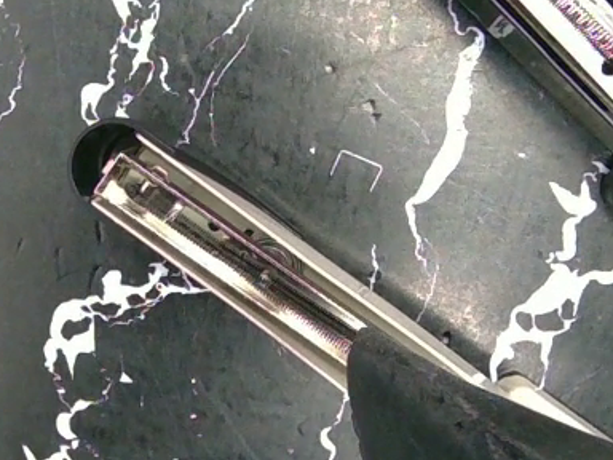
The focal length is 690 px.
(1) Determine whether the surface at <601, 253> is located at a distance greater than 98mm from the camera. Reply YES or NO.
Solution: YES
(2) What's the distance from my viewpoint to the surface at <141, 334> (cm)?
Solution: Roughly 21.2cm from the viewpoint.
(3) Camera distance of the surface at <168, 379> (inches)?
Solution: Maybe 8.5in.
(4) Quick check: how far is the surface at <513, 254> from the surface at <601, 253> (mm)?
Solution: They're about 23mm apart.
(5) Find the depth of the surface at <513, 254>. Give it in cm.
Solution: About 20.8cm.
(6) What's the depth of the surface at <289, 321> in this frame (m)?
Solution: 0.186m from the camera.
